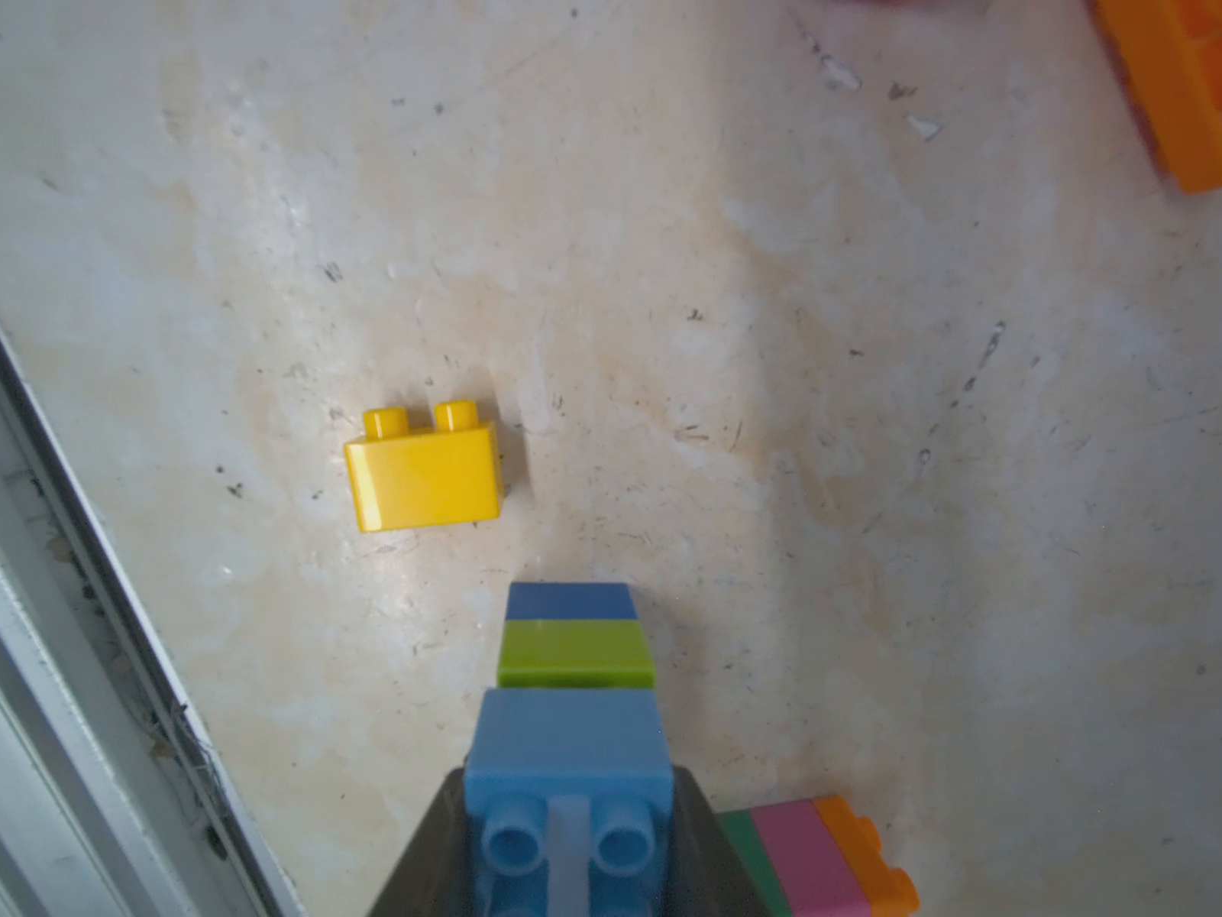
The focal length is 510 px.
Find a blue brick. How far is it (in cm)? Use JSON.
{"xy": [535, 600], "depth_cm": 12.4}
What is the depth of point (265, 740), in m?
0.143
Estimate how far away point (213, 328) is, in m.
0.116
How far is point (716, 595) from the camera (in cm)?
13.7
